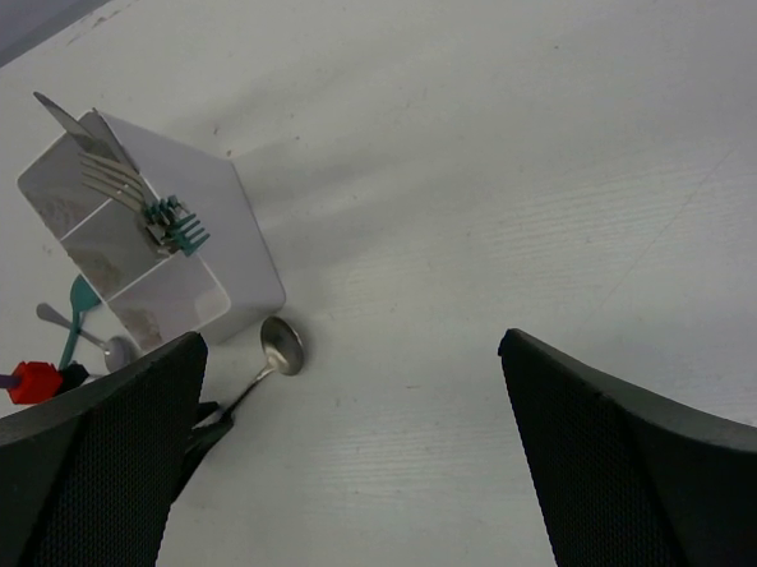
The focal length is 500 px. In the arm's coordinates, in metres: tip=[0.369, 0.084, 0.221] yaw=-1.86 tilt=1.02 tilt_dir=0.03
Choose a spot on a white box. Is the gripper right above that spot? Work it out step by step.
White box: at (174, 299)
Going straight down, the gripper lands at: (500, 313)
Error right in the picture ~ -0.249 m
Error up in the picture ~ 0.010 m
Picture right, in the arm's axes = (cos(yaw), sin(yaw)) = (cos(-1.86), sin(-1.86)) = (-0.285, -0.958)
Picture up, in the arm's axes = (-sin(yaw), cos(yaw)) = (0.958, -0.285)
Move = error right * picture right + error up * picture up = -0.249 * (-0.285, -0.958) + 0.010 * (0.958, -0.285) = (0.081, 0.236) m
New position = tip + move = (0.369, 0.084) + (0.081, 0.236) = (0.450, 0.320) m
Length of the move = sqrt(0.081**2 + 0.236**2) = 0.250 m
Lined up (within 0.02 m)? 0.250 >= 0.02, so no
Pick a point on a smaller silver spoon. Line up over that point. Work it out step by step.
Smaller silver spoon: at (116, 350)
Going straight down, the gripper lands at: (500, 313)
Error right in the picture ~ -0.358 m
Error up in the picture ~ -0.039 m
Picture right, in the arm's axes = (cos(yaw), sin(yaw)) = (cos(-1.86), sin(-1.86)) = (-0.285, -0.958)
Picture up, in the arm's axes = (-sin(yaw), cos(yaw)) = (0.958, -0.285)
Move = error right * picture right + error up * picture up = -0.358 * (-0.285, -0.958) + (-0.039) * (0.958, -0.285) = (0.065, 0.354) m
New position = tip + move = (0.369, 0.084) + (0.065, 0.354) = (0.434, 0.438) m
Length of the move = sqrt(0.065**2 + 0.354**2) = 0.360 m
Lined up to begin with (within 0.02 m)? 0.360 >= 0.02, so no
